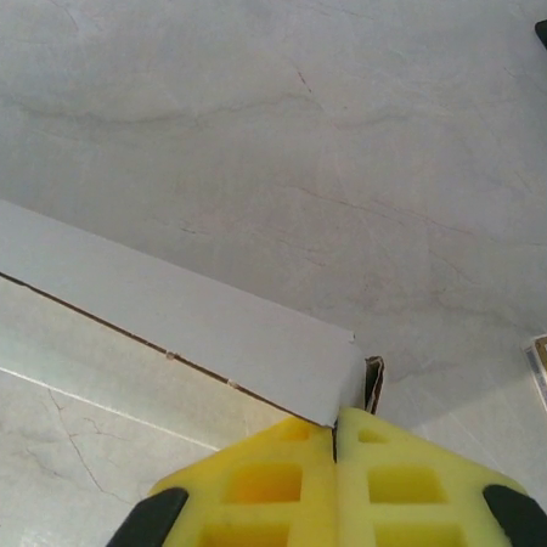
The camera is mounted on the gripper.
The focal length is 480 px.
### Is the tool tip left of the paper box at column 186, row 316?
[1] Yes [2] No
2

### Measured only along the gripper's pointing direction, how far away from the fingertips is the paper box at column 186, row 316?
13 millimetres

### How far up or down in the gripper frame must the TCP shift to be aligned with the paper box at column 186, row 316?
up by 19 millimetres

